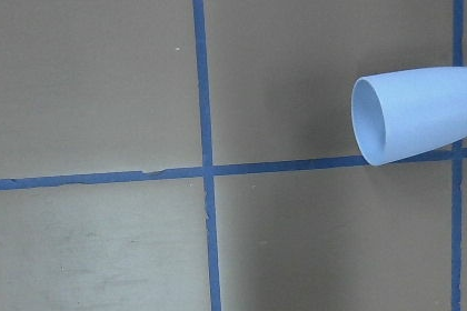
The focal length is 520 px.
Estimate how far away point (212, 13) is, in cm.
49.4
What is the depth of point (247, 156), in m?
0.513
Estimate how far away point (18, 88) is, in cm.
50.4
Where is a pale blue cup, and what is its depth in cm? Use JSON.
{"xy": [414, 112], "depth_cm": 43.6}
